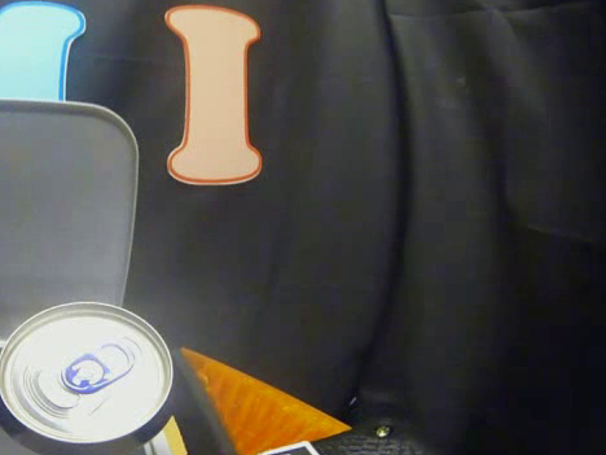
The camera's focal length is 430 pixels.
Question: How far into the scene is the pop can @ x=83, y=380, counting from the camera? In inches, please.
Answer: 4.4 in

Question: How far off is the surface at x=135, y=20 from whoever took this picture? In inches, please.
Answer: 18.1 in

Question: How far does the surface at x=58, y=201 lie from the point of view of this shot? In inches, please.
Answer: 8.7 in

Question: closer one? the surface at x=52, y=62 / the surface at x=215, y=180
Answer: the surface at x=52, y=62

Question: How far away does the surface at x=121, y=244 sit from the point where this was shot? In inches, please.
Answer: 10.2 in

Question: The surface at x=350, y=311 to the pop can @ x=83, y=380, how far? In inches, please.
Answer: 26.8 in

